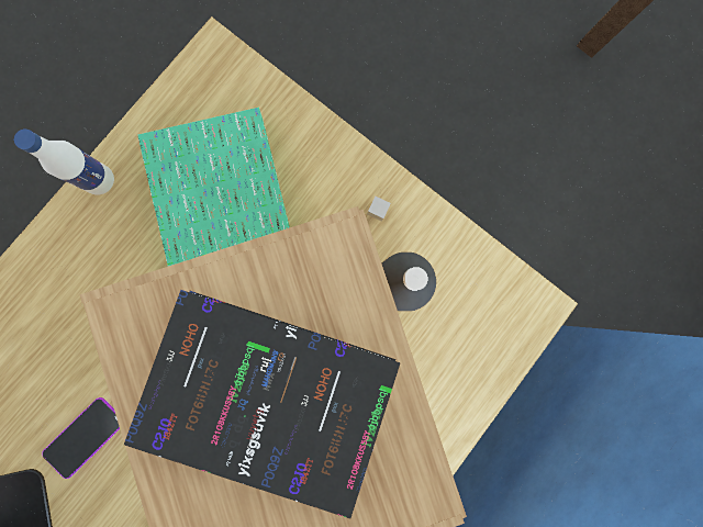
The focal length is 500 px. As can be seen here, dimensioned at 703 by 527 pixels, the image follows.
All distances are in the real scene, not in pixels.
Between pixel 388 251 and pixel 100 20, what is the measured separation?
1.437 metres

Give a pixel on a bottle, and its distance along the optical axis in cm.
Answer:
[410,280], 64.6 cm

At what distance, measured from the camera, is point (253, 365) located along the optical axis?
1.264 ft

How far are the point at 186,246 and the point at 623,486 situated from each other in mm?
786

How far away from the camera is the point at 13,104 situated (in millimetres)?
1658

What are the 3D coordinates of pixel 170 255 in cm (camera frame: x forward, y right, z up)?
(88.9, -32.4, 1.5)

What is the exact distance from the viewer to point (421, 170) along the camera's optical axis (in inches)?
67.27

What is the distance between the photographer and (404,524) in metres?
0.407

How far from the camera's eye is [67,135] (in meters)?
1.658

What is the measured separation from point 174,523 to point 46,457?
65.5 cm

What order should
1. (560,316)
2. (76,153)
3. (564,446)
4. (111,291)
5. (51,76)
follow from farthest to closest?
(51,76), (560,316), (564,446), (76,153), (111,291)

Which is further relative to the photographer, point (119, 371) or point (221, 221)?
point (221, 221)

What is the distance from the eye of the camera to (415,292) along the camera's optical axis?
26.59 inches

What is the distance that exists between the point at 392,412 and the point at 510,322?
0.613 metres

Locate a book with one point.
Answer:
(264, 403)

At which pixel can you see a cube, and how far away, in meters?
(378, 209), 0.936 meters

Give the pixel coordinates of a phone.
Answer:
(81, 438)

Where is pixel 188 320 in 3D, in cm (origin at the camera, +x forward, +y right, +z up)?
(38.6, -12.7, -4.4)

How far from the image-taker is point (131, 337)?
1.341 feet

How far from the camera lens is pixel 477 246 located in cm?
97.2

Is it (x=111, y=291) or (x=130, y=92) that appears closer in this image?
(x=111, y=291)
